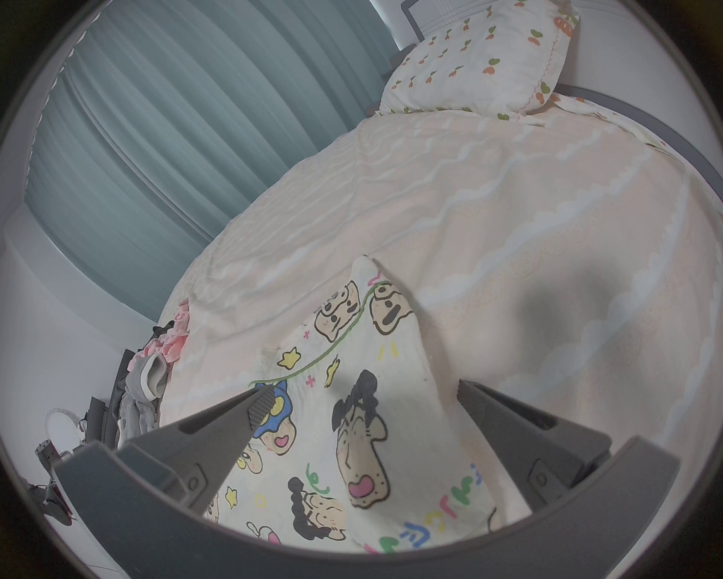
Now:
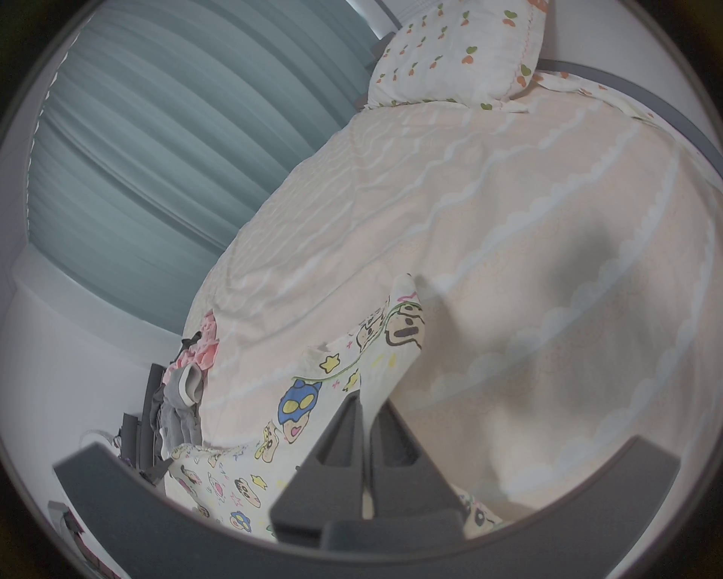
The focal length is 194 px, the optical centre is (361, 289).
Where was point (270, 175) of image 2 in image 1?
[271, 169]
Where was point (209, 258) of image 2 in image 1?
[196, 248]
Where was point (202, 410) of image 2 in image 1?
[163, 406]
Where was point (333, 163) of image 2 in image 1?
[337, 160]
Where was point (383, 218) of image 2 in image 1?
[386, 210]
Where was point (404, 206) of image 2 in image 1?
[412, 199]
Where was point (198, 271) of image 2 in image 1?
[184, 259]
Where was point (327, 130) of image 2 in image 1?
[334, 132]
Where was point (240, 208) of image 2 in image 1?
[237, 198]
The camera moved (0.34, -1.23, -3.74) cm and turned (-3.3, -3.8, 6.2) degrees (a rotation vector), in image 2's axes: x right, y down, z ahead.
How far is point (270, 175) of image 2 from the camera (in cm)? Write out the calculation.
Match in image 1: (271, 169)
Lens distortion: too large to triangulate
Depth: about 103.1 cm
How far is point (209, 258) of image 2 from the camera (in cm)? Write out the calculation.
Match in image 1: (196, 248)
Lens distortion: too large to triangulate
Depth: about 131.7 cm
